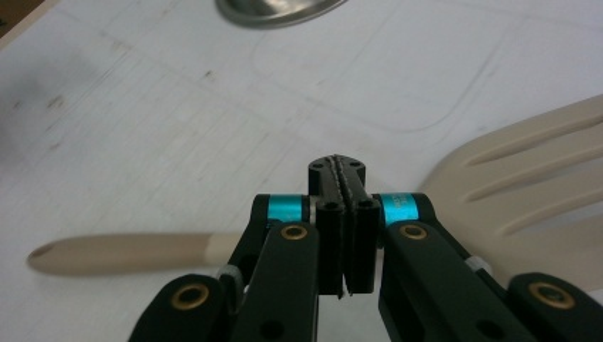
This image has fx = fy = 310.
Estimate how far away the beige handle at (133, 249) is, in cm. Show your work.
Physical size ≈ 2.1 cm
Opposite edges: (132, 234), (135, 271)
Size in the image = √((135 − 132)² + (271 − 234)²) = 37 px
Depth = focal length × physical size / size in the image = 310 × 2.1 / 37 = 17.6 cm
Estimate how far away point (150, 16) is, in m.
0.29
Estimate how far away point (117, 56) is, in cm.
27.8
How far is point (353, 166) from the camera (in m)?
0.10
